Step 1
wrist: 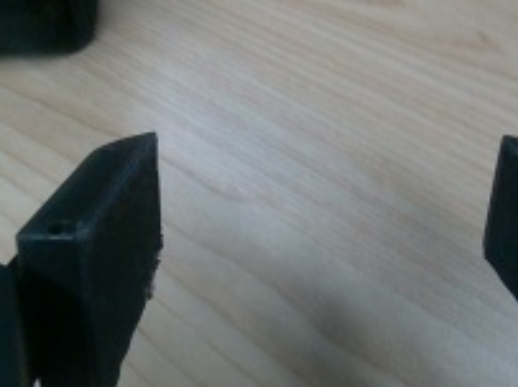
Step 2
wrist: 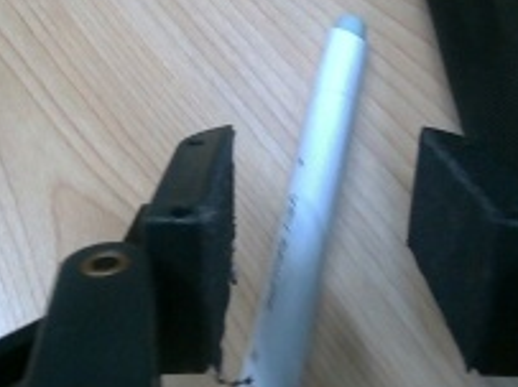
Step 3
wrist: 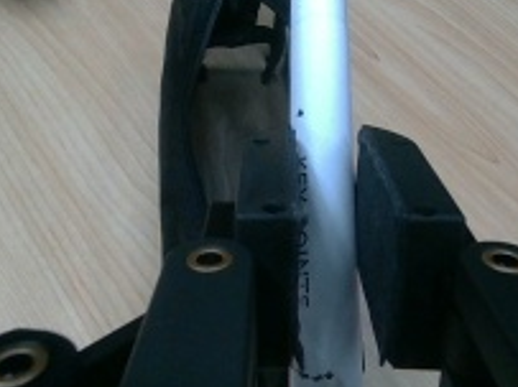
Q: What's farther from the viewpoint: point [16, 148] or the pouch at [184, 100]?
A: point [16, 148]
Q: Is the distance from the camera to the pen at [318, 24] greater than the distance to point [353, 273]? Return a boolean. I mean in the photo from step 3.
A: true
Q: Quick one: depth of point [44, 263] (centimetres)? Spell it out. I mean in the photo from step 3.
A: twenty-six centimetres
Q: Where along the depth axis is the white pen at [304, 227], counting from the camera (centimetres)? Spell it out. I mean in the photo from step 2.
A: thirteen centimetres
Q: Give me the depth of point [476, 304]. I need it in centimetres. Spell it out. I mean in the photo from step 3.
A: seven centimetres
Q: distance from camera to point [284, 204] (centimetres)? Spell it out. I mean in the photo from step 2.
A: fourteen centimetres
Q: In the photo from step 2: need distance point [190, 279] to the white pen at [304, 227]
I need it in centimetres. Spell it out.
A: six centimetres
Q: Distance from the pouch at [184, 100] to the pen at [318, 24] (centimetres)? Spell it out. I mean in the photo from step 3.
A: eleven centimetres
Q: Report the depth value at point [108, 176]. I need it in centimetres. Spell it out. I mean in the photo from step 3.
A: twenty-nine centimetres
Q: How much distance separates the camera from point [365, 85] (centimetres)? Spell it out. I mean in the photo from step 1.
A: seventeen centimetres
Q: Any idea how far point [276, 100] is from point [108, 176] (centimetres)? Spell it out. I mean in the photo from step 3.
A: eleven centimetres
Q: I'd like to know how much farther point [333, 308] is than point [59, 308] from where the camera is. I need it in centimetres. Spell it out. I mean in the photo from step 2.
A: seven centimetres
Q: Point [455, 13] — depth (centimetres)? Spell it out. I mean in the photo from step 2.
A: fifteen centimetres
